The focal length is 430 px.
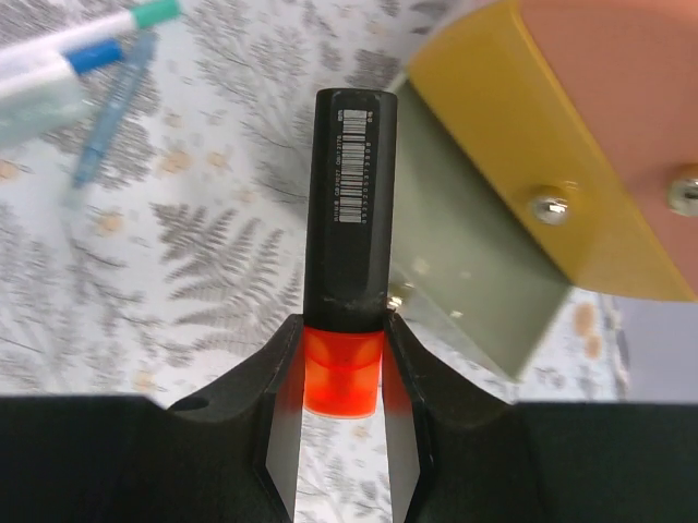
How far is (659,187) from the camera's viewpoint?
0.677 ft

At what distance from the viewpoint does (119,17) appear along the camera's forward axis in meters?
0.263

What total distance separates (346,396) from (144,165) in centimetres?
22.1

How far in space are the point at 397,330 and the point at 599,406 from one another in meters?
0.089

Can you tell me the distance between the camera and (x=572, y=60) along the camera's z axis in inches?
7.11

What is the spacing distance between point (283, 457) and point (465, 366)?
360 mm

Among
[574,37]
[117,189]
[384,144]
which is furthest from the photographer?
[117,189]

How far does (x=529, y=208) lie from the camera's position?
0.280 metres

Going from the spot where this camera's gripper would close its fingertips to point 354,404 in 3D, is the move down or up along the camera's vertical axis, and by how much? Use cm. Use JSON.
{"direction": "down", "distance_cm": 2.5}

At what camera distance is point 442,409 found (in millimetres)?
69

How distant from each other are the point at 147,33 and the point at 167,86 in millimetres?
33

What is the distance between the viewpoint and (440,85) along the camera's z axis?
0.780ft

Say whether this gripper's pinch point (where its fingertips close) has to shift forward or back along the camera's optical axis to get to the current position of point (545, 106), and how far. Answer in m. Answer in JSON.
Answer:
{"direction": "forward", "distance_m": 0.057}

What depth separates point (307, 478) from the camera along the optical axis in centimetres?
35.1

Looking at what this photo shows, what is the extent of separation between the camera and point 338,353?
13.4 cm

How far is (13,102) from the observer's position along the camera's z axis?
0.799 ft

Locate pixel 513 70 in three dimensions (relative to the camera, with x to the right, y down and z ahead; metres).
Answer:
(0.078, -0.093, 0.202)

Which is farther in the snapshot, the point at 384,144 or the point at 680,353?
the point at 680,353

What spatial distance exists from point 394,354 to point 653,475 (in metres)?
0.074

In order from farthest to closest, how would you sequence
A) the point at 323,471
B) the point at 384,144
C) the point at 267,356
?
the point at 323,471
the point at 384,144
the point at 267,356

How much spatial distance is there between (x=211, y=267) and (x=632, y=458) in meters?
0.296

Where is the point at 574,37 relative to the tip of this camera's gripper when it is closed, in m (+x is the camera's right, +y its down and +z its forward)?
(0.093, -0.112, 0.023)

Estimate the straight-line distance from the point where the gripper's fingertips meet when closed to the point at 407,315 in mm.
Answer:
237

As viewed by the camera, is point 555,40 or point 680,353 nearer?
point 555,40

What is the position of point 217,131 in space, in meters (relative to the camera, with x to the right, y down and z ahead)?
(-0.091, -0.094, 0.295)

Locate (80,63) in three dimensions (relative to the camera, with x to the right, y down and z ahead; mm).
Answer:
(-160, -120, 252)

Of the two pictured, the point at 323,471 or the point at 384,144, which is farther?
the point at 323,471
